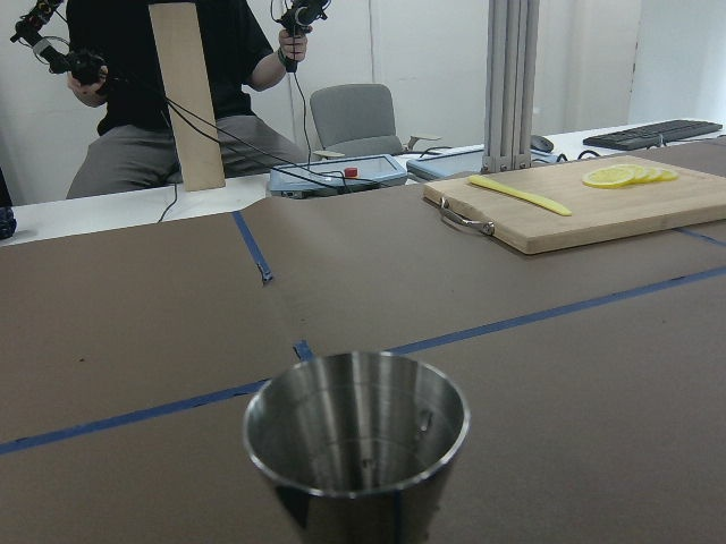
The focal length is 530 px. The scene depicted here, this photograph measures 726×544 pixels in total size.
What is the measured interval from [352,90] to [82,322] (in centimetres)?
217.5

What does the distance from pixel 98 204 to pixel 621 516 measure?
4.012ft

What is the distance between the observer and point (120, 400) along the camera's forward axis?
32.2 cm

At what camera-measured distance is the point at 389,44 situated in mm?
2584

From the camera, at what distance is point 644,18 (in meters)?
2.244

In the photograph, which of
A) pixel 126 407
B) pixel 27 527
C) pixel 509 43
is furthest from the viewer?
pixel 509 43

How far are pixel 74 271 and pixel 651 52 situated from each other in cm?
257.0

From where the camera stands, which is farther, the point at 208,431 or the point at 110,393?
the point at 110,393

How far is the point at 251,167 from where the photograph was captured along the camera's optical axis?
4.797 ft

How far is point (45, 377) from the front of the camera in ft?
1.148

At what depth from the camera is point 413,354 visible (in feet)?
1.148

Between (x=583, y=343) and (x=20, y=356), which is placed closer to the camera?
(x=583, y=343)

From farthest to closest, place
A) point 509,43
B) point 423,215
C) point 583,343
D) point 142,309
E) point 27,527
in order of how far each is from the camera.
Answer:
point 509,43 → point 423,215 → point 142,309 → point 583,343 → point 27,527

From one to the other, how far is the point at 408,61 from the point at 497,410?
8.617ft

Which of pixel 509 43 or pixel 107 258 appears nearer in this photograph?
pixel 107 258

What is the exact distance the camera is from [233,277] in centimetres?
48.8

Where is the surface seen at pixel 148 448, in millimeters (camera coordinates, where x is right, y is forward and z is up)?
(-115, 281, -92)

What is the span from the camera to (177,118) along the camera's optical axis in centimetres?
117.1

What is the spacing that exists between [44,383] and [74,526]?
140mm

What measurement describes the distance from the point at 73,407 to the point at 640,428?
0.321m

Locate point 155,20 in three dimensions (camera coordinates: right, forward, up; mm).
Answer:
(-432, 1095, 529)

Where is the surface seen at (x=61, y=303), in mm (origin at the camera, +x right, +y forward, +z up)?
(-263, 458, -25)

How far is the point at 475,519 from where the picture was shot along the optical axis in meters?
0.227
